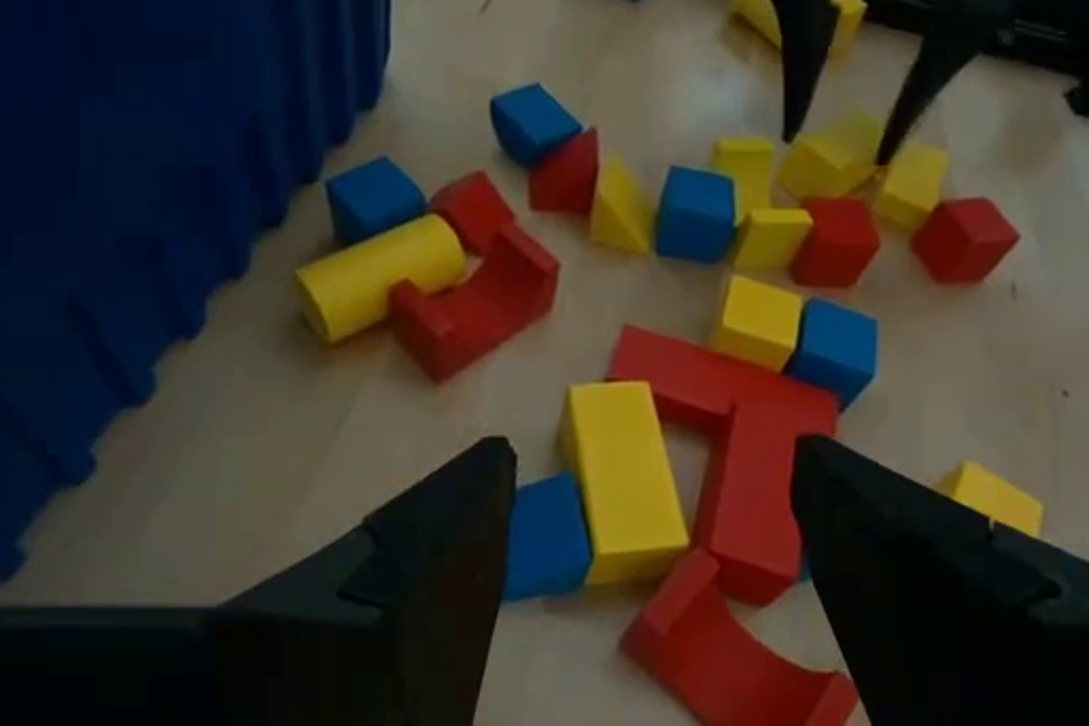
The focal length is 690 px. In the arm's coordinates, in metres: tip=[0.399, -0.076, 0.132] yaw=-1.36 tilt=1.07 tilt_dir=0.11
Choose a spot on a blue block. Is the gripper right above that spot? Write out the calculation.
Blue block: pixel (550, 542)
Going straight down, the gripper lands at: (547, 689)
Offset right in the image ≈ -0.003 m
Offset up in the image ≈ 0.037 m
Image right, in the arm's axes = (cos(yaw), sin(yaw)) = (cos(-1.36), sin(-1.36)) = (0.209, -0.978)
Image up, in the arm's axes = (-sin(yaw), cos(yaw)) = (0.978, 0.209)
Move = offset right · image right + offset up · image up = -0.003 · (0.209, -0.978) + 0.037 · (0.978, 0.209) = (0.036, 0.011) m
Goal = tip + move = (0.399, -0.076) + (0.036, 0.011) = (0.435, -0.065) m
Length of the move = √(0.036² + 0.011²) = 0.038 m
Lined up (within 0.02 m)? 0.038 ≥ 0.02, so no
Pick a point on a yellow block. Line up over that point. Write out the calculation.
Yellow block: pixel (612, 427)
Going straight down, the gripper lands at: (547, 689)
Offset right in the image ≈ 0.014 m
Offset up in the image ≈ 0.075 m
Image right, in the arm's axes = (cos(yaw), sin(yaw)) = (cos(-1.36), sin(-1.36)) = (0.209, -0.978)
Image up, in the arm's axes = (-sin(yaw), cos(yaw)) = (0.978, 0.209)
Move = offset right · image right + offset up · image up = 0.014 · (0.209, -0.978) + 0.075 · (0.978, 0.209) = (0.076, 0.002) m
Goal = tip + move = (0.399, -0.076) + (0.076, 0.002) = (0.475, -0.074) m
Length of the move = √(0.076² + 0.002²) = 0.076 m
Lined up before the move (within 0.02 m)? 0.076 ≥ 0.02, so no
